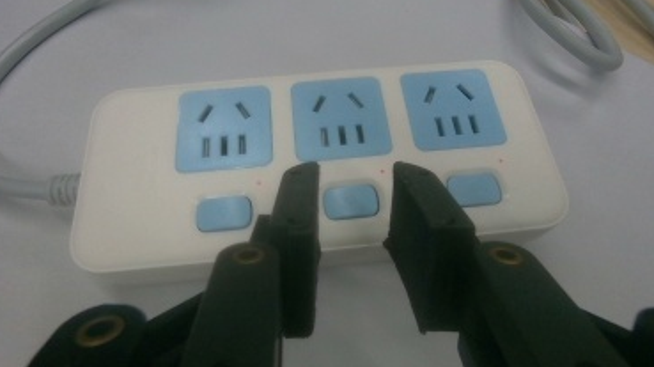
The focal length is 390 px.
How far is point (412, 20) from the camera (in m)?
0.20
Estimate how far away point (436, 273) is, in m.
0.07
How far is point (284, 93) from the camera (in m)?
0.15
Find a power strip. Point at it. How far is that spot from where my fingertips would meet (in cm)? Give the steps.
Where the fingertips would meet: at (352, 190), depth ≈ 11.2 cm
Power strip: at (195, 146), depth ≈ 13.8 cm
Forward = object depth - fingertip depth = 13.8 - 11.2 = 2.6 cm
Right of the fingertips ≈ -5.4 cm
Down from the fingertips ≈ -1.4 cm
Straight-line distance = √(forward² + right² + down²) = √(2.6² + (-5.4)² + (-1.4)²) = 6.2 cm
